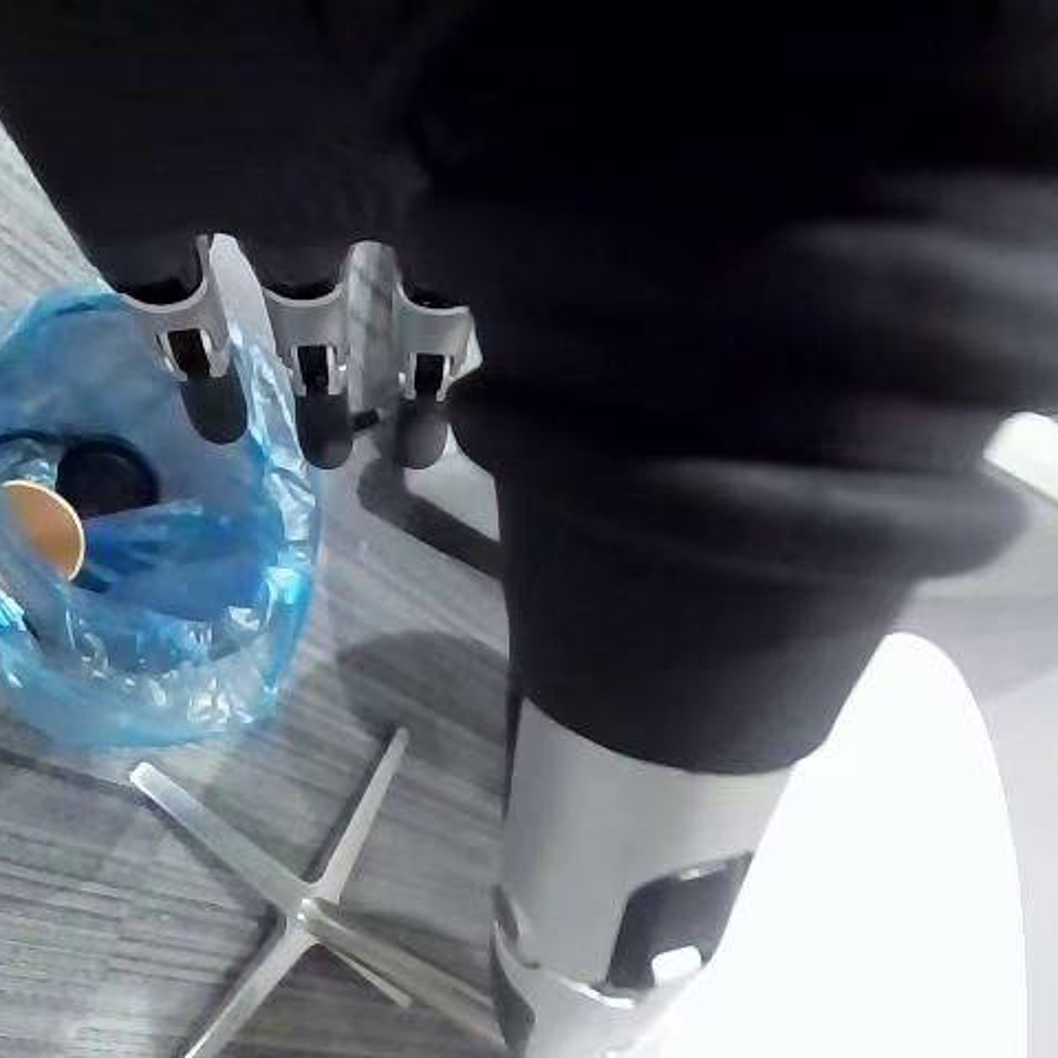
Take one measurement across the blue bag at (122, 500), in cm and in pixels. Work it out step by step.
Actual size ≈ 25.6 cm
Opposite edges: (22, 314), (244, 725)
Size in the image = sqrt((244 - 22)^2 + (725 - 314)^2) = 467 px
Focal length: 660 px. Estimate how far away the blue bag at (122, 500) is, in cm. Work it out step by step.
Distance from the camera = focal length * actual size / size in the image = 660 * 25.6 / 467 = 36.2 cm
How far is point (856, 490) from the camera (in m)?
0.056
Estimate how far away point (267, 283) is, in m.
0.134
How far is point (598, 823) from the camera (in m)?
0.077
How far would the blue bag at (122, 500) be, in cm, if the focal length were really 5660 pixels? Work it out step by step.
Distance from the camera = focal length * actual size / size in the image = 5660 * 25.6 / 467 = 310.3 cm
